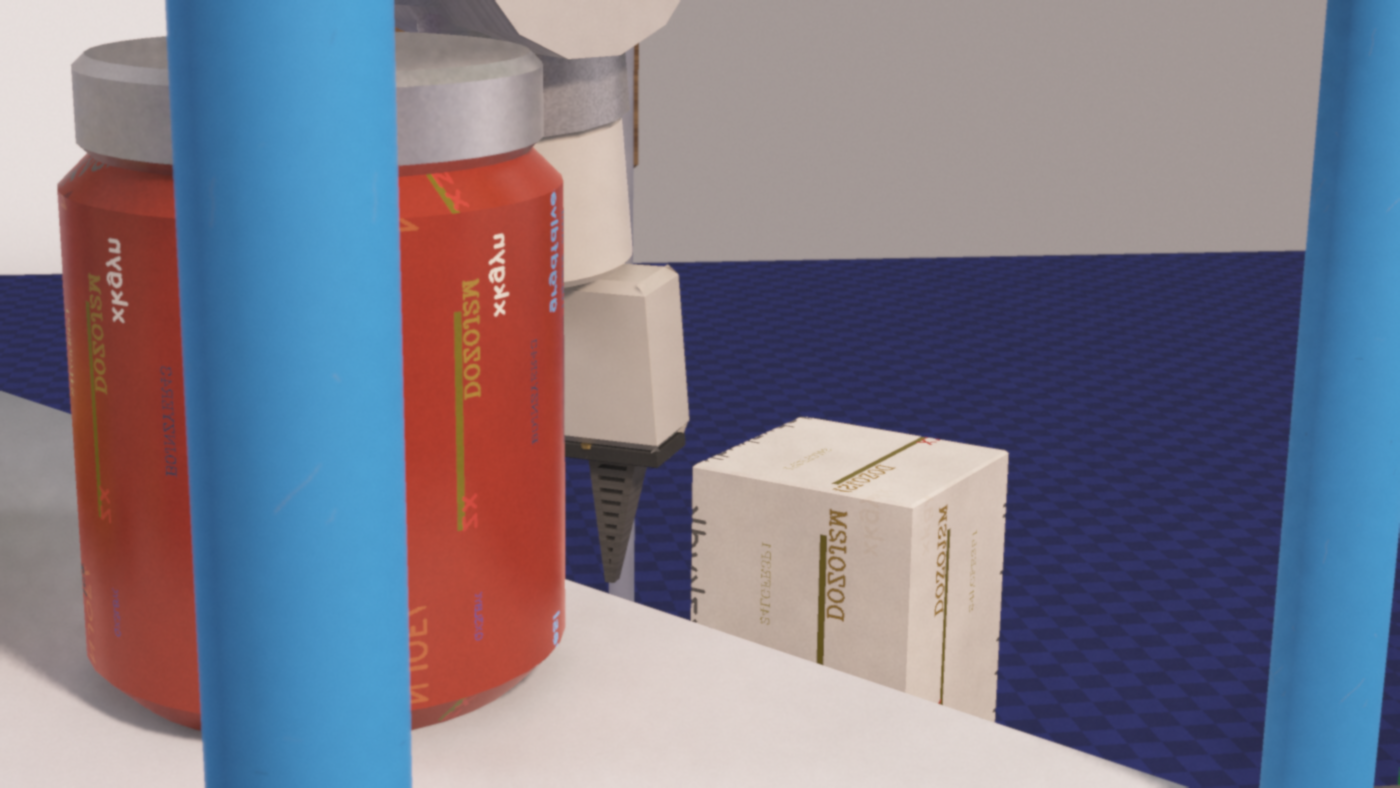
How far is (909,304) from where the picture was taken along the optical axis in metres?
4.677

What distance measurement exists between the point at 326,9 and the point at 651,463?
61.4cm

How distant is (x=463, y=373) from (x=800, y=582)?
33.2 cm

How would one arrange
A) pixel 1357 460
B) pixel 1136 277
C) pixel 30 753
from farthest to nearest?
pixel 1136 277, pixel 30 753, pixel 1357 460

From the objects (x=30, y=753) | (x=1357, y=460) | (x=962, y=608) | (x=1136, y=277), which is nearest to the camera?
(x=1357, y=460)

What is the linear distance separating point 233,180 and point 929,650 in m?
0.510

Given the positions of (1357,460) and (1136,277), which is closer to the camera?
(1357,460)

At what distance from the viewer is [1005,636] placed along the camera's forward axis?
8.969 feet

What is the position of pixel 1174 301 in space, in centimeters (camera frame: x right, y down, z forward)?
(105.6, -20.6, 474.2)

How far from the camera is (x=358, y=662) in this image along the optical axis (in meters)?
0.148

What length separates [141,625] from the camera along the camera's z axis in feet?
1.042

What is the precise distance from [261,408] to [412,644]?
17.8 centimetres

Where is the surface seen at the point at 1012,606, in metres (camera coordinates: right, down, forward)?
(0.417, 0.283, 2.841)

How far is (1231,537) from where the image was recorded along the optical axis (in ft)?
10.285

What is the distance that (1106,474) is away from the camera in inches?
135.40

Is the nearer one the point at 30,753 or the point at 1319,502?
the point at 1319,502

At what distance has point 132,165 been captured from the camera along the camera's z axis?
0.998ft

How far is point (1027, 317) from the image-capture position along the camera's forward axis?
456.4 cm

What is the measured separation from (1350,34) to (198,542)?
0.569 feet

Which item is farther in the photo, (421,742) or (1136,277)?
(1136,277)

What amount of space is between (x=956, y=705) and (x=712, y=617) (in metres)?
0.080

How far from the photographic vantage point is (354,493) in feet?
0.476

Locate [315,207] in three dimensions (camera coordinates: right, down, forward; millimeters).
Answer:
(-25, -12, 139)
